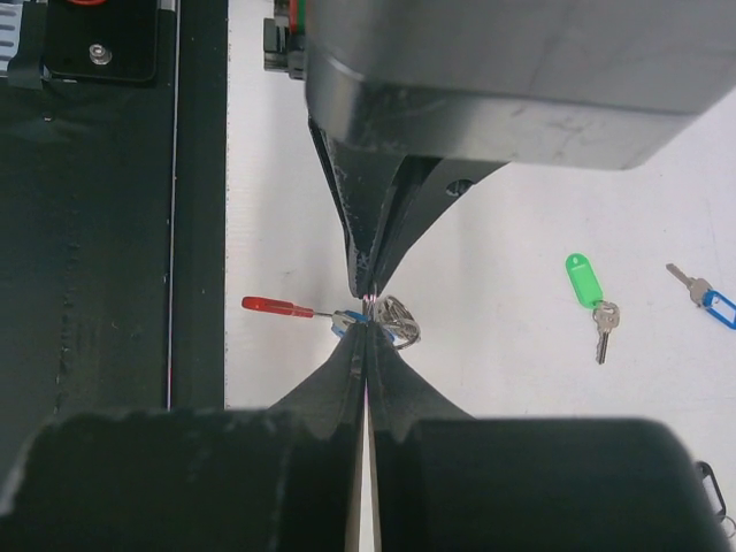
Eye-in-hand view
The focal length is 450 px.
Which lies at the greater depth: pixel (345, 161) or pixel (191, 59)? pixel (191, 59)
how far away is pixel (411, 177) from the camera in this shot 13.0 cm
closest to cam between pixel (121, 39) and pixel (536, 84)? pixel (536, 84)
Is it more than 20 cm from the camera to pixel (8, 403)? yes
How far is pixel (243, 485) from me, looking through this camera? 3.0 cm
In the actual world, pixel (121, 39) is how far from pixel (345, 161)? 29.6 cm
